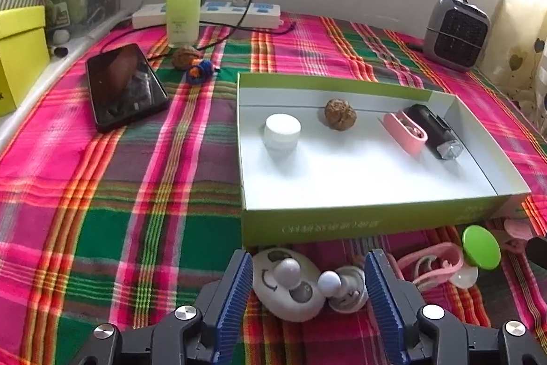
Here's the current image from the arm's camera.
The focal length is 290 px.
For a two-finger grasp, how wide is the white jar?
Roughly 1.0 inches
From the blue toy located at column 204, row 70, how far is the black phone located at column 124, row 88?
Roughly 3.4 inches
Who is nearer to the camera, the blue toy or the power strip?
The blue toy
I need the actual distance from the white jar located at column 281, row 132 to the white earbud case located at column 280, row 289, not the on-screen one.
Roughly 4.6 inches
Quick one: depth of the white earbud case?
Roughly 5.1 inches
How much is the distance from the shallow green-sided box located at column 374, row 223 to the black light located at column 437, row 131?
Roughly 5.5 inches
